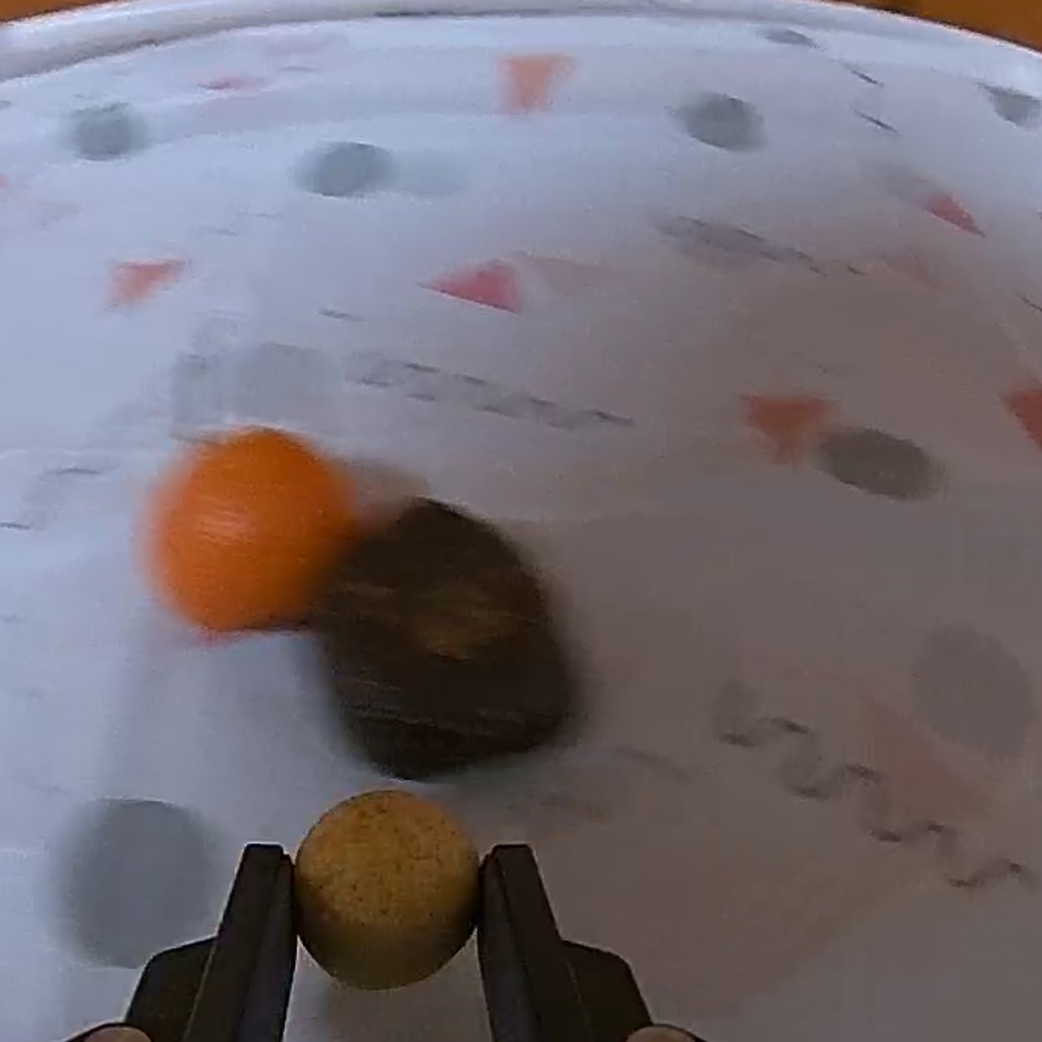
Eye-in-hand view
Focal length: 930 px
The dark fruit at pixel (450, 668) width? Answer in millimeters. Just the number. 41
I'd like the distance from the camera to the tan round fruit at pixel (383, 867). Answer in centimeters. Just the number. 11.3
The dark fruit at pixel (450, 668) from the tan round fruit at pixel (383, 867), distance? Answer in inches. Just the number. 1.8
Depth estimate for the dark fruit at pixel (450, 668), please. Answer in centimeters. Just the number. 15.1
